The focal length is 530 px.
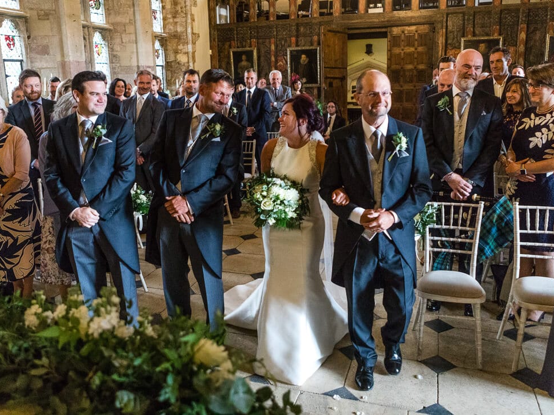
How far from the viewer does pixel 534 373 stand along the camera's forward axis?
336cm

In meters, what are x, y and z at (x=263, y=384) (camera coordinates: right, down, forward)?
(-0.08, 1.11, 3.30)

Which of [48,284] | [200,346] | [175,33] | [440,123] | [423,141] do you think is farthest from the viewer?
[175,33]

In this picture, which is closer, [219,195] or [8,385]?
[8,385]

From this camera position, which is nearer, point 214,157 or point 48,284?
point 214,157

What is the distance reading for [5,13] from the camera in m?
9.26

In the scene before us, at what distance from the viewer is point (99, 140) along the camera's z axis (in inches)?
133

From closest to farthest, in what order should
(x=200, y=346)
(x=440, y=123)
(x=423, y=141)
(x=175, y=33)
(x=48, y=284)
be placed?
(x=200, y=346) < (x=423, y=141) < (x=440, y=123) < (x=48, y=284) < (x=175, y=33)

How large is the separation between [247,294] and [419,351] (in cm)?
156

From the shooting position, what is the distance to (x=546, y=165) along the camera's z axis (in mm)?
3845

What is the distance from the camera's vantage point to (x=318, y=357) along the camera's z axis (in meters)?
3.47

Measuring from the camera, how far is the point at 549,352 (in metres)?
3.07

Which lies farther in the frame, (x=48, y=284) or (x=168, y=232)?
(x=48, y=284)

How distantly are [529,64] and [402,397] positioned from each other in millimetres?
12319

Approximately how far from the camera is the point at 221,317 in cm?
150

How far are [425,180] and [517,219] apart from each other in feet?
2.64

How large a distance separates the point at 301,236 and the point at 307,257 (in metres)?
0.15

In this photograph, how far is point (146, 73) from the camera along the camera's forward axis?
6.35 m

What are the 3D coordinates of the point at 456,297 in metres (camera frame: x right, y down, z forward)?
(1.14, 0.57, 3.36)

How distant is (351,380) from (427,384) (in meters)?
0.47

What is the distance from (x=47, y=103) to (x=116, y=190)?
2867mm

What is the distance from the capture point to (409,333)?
13.0 ft

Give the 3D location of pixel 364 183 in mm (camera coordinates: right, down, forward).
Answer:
(527, -145, 3174)
